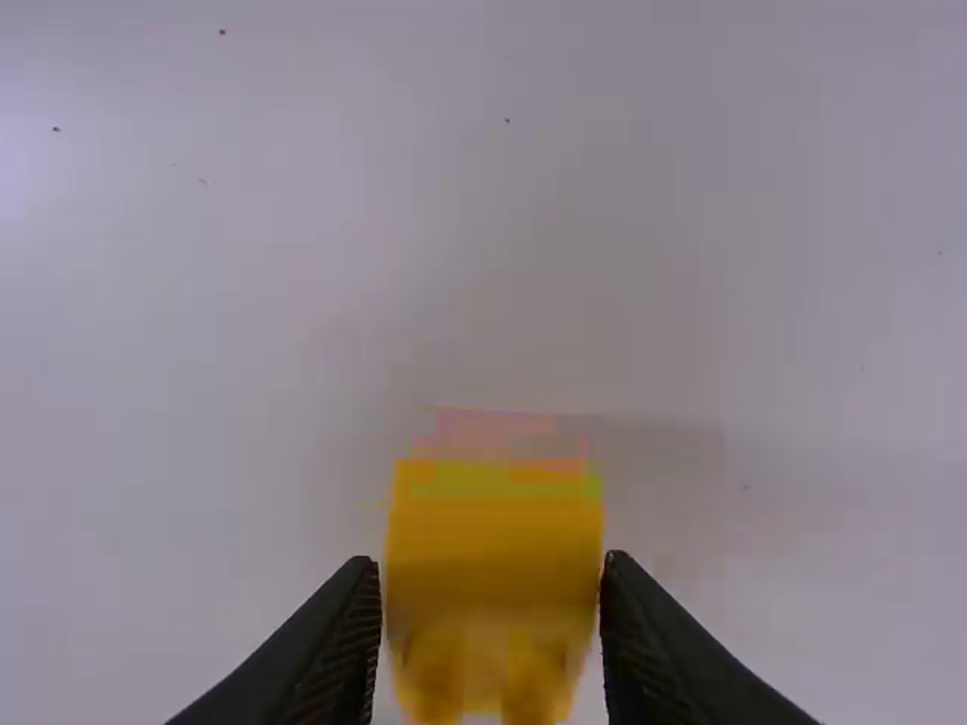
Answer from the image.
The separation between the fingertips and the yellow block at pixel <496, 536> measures 10 mm.
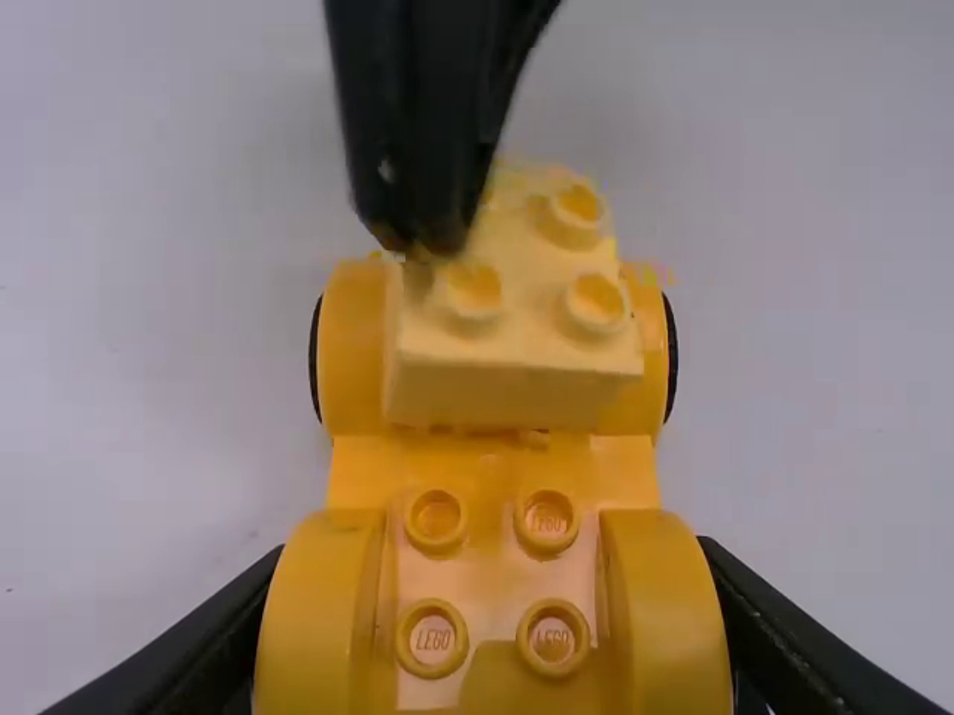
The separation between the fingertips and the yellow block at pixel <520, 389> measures 35 mm.
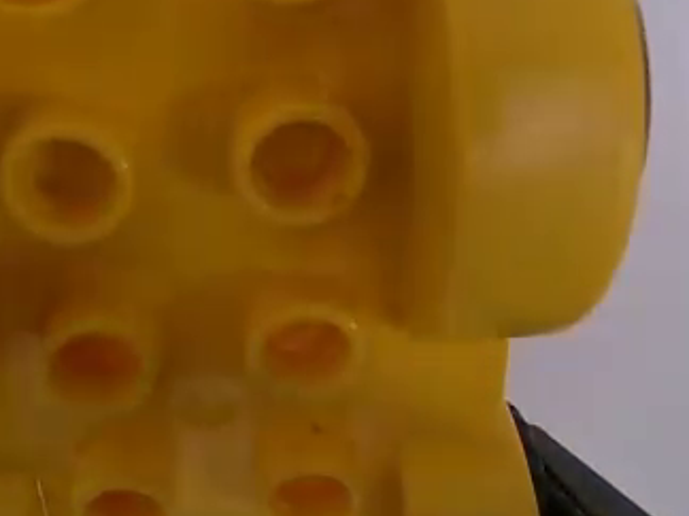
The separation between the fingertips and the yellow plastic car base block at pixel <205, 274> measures 39 mm.
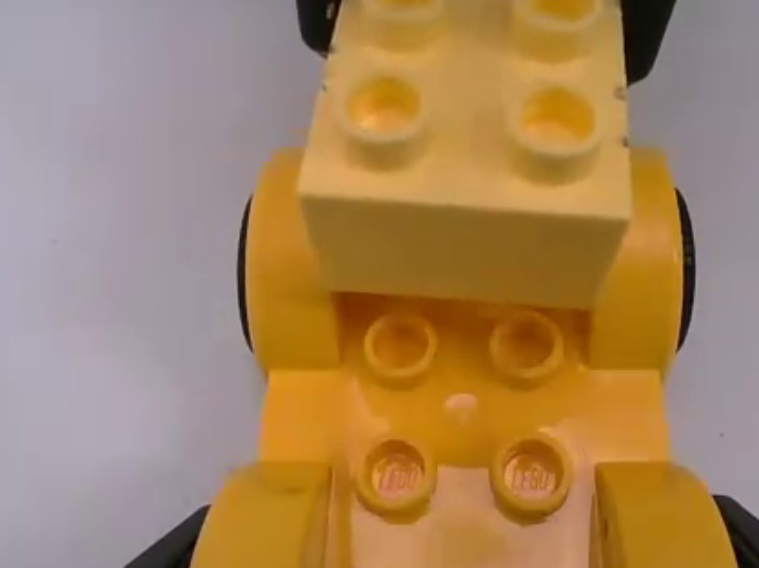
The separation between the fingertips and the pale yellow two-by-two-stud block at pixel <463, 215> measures 49 mm.
